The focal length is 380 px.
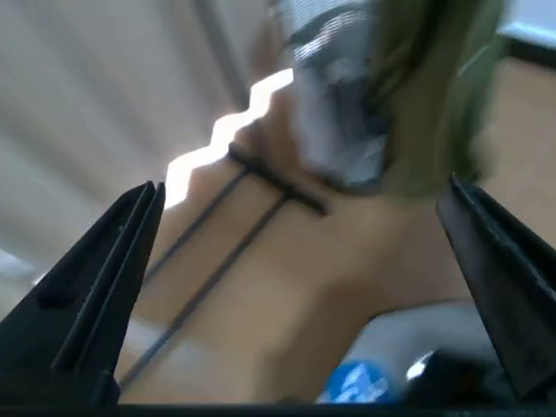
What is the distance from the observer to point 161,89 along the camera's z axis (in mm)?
984

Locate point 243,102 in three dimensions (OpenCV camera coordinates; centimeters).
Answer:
(-11.4, -34.9, 124.6)

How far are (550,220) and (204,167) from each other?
95.0 cm

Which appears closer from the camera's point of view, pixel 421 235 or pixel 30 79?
pixel 30 79

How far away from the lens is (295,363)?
881 millimetres

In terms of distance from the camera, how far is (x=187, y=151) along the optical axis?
1181 mm

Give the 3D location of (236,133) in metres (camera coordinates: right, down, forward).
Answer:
(-0.136, -0.246, 1.244)

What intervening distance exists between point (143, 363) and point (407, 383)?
2.120ft

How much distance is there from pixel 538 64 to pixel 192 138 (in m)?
1.064

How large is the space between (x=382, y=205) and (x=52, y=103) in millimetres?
826

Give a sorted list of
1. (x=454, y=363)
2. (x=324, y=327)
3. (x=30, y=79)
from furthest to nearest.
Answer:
(x=324, y=327), (x=30, y=79), (x=454, y=363)

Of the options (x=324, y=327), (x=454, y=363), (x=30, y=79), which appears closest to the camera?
(x=454, y=363)

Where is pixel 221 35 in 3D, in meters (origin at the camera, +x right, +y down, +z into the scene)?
(-0.155, -0.476, 1.037)

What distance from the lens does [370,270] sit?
95.5 cm

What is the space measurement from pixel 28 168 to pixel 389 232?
86.3 centimetres

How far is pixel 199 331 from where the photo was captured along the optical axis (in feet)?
3.147

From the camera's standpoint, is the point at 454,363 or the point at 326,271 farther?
the point at 326,271

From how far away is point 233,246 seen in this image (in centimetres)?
106.0

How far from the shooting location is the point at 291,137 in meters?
1.201

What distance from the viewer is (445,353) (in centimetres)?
60.1

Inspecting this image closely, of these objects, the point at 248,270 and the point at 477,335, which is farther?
the point at 248,270

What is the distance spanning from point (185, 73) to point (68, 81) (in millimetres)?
304

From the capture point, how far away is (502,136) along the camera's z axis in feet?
3.503
